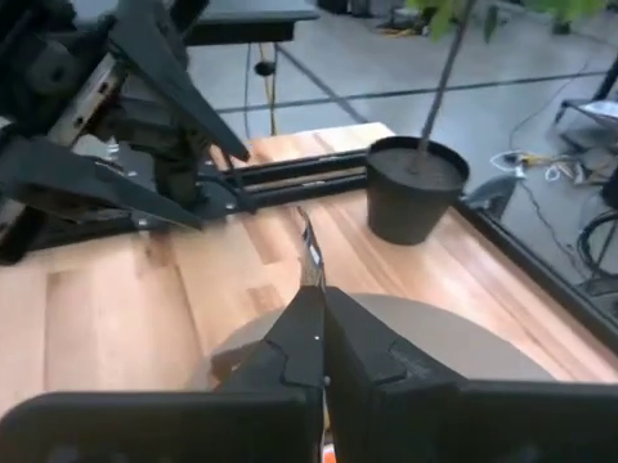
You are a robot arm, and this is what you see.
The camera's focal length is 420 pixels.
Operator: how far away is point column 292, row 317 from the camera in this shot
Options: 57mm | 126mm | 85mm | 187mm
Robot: 85mm
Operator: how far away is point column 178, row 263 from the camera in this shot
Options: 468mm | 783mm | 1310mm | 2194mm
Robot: 468mm
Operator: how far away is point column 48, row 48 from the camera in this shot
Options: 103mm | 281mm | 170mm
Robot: 170mm
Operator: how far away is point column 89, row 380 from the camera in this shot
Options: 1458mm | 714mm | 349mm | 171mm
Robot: 349mm
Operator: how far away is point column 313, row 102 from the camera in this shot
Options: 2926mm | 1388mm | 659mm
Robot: 2926mm
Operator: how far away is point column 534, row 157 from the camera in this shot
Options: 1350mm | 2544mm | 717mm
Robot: 2544mm
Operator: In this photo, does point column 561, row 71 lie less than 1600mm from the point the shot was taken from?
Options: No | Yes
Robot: No
